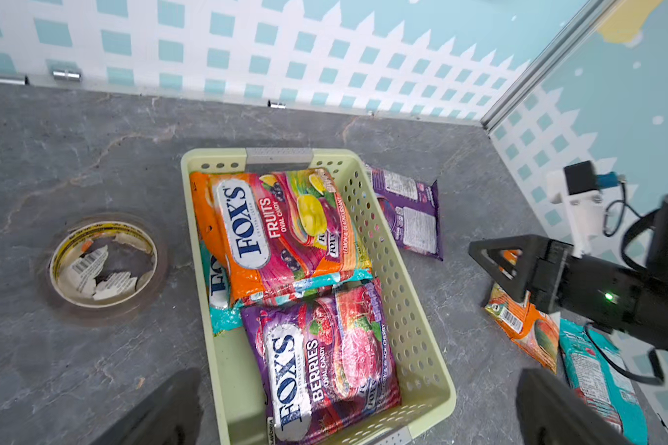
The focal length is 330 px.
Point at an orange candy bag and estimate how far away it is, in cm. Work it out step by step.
Location: (273, 222)
Endpoints: (273, 173), (292, 299)
Size in the image = sqrt((292 - 273)^2 + (299 - 173)^2) = 127 px
Real size ≈ 13.2 cm
Depth = focal length * real size / size in the image = 330 * 13.2 / 127 = 34.3 cm
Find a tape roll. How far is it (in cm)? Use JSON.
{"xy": [73, 306], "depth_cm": 28.2}
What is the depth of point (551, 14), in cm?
65.2
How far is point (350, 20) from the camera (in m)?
0.510
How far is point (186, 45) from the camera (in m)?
0.454
